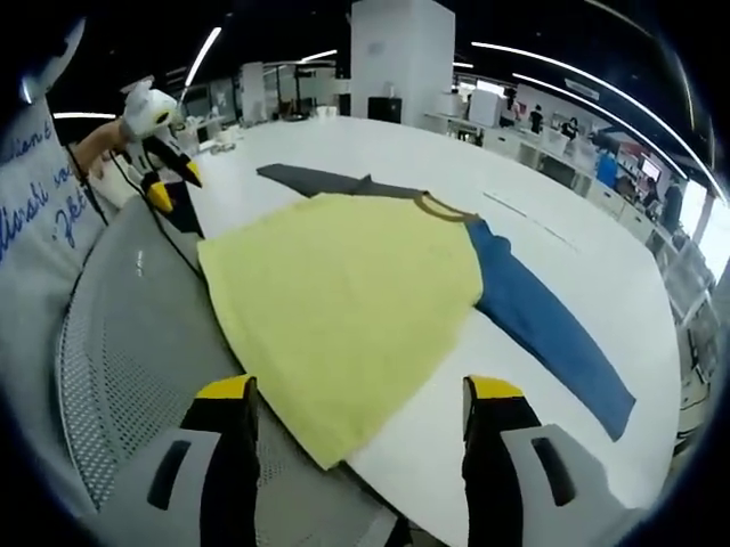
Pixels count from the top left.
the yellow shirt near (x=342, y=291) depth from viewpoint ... 0.282 meters
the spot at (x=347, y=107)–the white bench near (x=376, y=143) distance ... 2.886 meters
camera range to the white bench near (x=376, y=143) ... 0.822 meters
